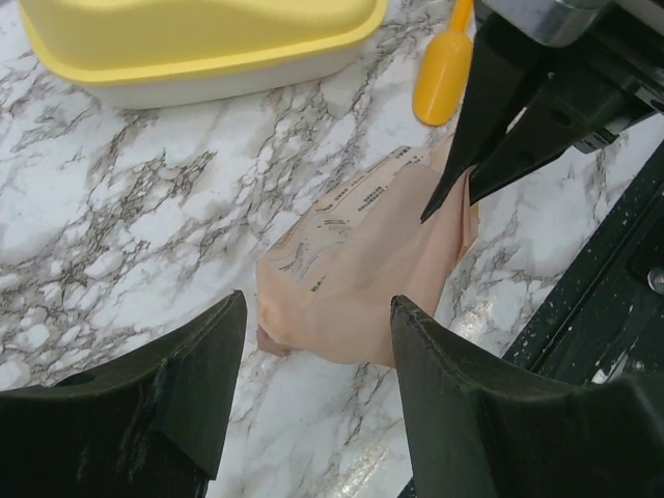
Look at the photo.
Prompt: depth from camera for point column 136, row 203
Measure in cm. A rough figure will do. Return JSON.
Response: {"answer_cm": 43}

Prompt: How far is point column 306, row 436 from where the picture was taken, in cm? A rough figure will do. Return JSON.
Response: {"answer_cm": 38}

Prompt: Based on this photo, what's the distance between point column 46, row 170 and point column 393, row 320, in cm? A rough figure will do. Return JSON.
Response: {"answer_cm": 45}

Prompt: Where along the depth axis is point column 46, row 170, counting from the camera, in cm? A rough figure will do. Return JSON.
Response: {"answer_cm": 44}

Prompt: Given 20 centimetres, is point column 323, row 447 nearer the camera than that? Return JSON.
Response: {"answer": false}

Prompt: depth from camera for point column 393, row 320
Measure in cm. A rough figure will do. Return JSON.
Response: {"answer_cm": 15}

